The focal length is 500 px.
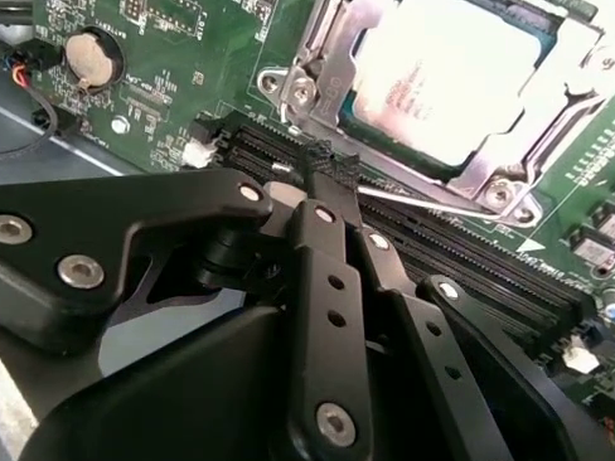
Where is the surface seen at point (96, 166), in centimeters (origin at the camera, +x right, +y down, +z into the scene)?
(-8.7, -2.6, 20.1)

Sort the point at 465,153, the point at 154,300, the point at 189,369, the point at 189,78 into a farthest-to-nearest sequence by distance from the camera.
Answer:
the point at 189,78 → the point at 465,153 → the point at 154,300 → the point at 189,369

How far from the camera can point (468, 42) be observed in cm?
13.4

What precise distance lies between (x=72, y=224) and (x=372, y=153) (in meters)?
0.109

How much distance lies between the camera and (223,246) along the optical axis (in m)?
0.106

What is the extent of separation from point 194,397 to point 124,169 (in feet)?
0.521

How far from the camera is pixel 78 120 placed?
20.1 centimetres

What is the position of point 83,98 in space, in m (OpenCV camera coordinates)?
(-0.090, -0.053, 0.195)

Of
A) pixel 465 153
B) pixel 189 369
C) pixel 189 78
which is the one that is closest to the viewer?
pixel 189 369

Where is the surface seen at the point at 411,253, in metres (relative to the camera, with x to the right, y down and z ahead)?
(0.038, 0.008, 0.186)

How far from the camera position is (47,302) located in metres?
0.064

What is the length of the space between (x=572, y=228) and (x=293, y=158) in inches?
3.71

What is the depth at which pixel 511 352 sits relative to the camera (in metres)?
0.107

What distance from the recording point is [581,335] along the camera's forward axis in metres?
0.171

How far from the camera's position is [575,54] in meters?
0.129

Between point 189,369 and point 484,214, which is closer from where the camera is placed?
point 189,369

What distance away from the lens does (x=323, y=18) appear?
0.142 meters

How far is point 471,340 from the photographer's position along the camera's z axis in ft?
0.354

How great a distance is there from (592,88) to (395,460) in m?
0.113

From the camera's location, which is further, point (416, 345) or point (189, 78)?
point (189, 78)

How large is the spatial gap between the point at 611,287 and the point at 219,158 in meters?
0.139

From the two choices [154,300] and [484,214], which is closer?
[154,300]

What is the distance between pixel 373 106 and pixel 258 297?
0.072 m
